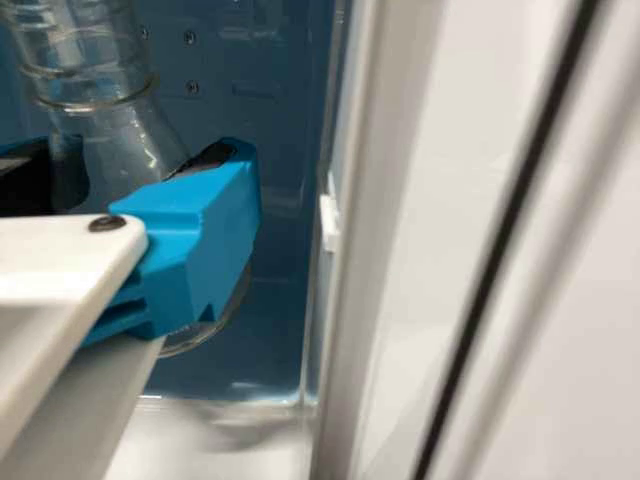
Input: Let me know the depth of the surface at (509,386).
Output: 89 mm
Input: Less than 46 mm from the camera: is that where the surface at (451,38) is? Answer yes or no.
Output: no
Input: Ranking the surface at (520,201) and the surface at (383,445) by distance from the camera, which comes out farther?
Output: the surface at (383,445)
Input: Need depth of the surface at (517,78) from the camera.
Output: 74 mm
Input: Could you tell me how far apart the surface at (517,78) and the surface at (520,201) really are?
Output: 21 mm
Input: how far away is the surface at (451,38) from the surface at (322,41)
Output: 214 mm
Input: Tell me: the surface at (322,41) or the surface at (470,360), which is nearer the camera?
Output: the surface at (470,360)
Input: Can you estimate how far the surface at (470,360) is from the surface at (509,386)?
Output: 9 mm
